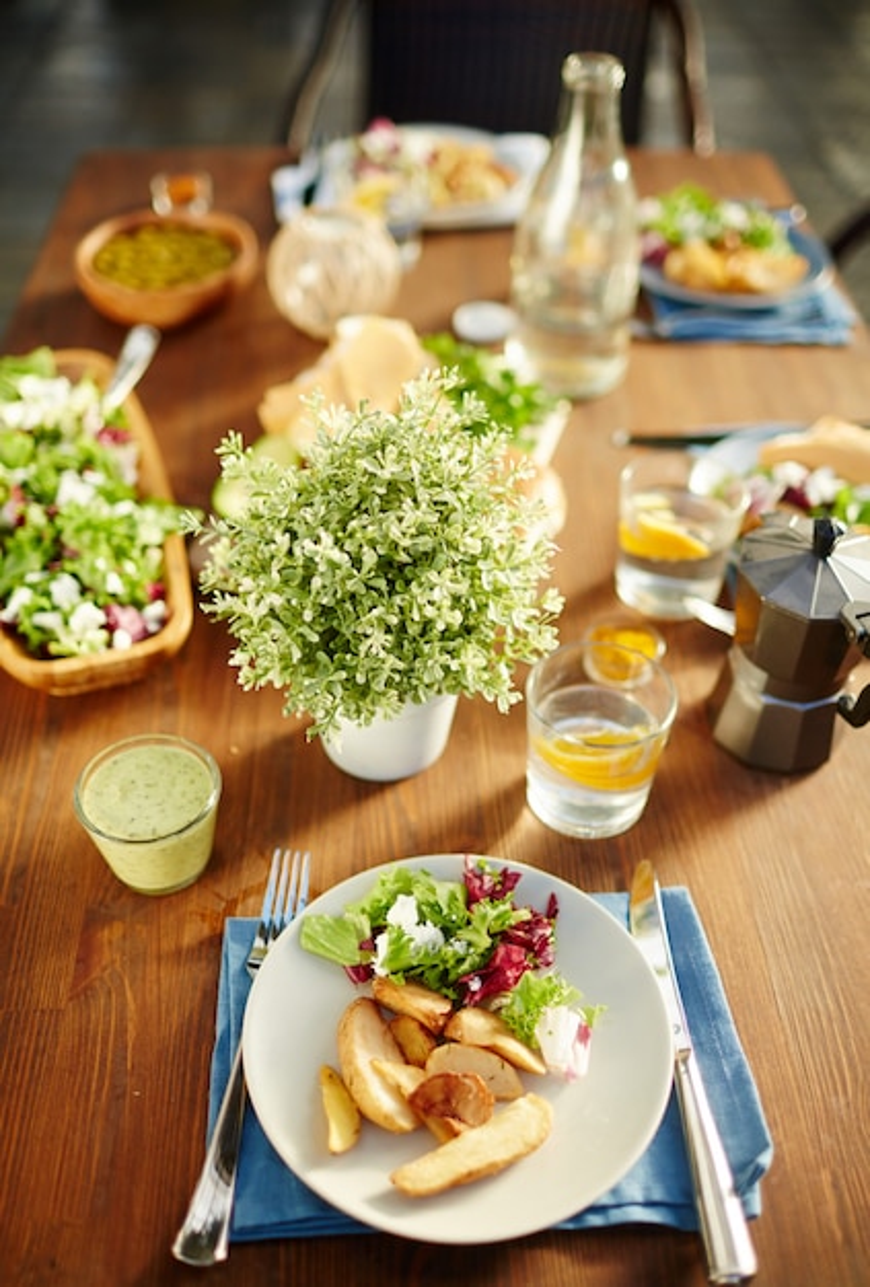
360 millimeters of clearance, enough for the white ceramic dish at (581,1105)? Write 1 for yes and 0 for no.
1
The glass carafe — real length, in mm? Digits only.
305
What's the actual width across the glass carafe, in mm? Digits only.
106
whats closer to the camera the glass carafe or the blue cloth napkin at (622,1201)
blue cloth napkin
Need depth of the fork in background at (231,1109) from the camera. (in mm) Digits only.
986
